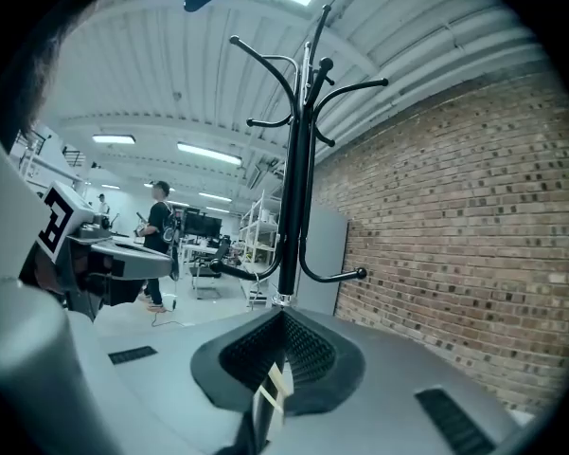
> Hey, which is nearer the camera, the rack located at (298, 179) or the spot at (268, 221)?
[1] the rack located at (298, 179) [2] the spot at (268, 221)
1
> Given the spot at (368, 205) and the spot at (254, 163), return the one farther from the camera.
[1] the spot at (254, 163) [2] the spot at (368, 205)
1
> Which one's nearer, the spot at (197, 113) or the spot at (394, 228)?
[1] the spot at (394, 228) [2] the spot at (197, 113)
1
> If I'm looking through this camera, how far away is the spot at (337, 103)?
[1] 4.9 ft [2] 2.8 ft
1
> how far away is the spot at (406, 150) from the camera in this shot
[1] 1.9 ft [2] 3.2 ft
2
